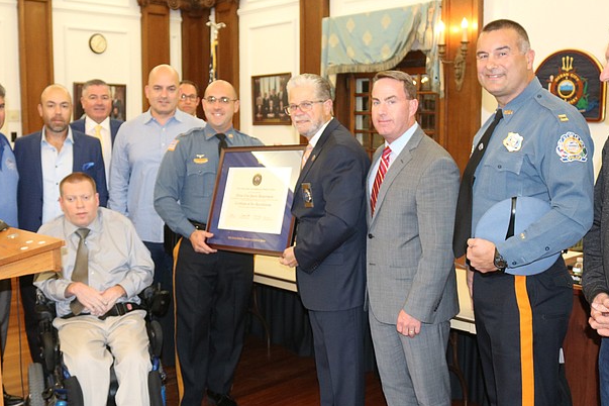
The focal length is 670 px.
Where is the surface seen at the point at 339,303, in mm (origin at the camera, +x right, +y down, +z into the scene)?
(164, 466, 3080)

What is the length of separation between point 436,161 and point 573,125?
55cm

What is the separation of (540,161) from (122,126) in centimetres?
313

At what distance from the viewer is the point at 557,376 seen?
102 inches

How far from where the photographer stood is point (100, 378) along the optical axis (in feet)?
10.4

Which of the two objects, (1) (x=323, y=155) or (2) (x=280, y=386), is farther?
(2) (x=280, y=386)

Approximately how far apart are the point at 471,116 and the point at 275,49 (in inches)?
129

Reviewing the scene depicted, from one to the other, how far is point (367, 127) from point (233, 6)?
2945 millimetres

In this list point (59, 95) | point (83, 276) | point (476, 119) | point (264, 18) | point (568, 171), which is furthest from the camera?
point (264, 18)

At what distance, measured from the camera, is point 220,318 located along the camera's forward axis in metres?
3.91

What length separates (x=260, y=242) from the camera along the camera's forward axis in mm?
3437

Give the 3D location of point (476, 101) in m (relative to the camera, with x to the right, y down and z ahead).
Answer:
(1.76, -1.04, 6.87)

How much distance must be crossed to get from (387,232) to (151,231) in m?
2.09

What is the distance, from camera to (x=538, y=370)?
252cm

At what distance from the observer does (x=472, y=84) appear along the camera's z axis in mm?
6897

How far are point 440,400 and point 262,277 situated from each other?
2034 millimetres

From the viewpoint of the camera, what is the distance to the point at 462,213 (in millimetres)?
2682

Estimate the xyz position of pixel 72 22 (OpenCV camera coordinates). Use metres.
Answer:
(-3.18, -2.47, 9.12)

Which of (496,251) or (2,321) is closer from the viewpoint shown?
(496,251)

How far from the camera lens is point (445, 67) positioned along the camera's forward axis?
7.12 metres

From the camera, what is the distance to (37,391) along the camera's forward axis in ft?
11.4

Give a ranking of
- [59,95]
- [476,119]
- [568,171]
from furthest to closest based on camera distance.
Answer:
[476,119], [59,95], [568,171]
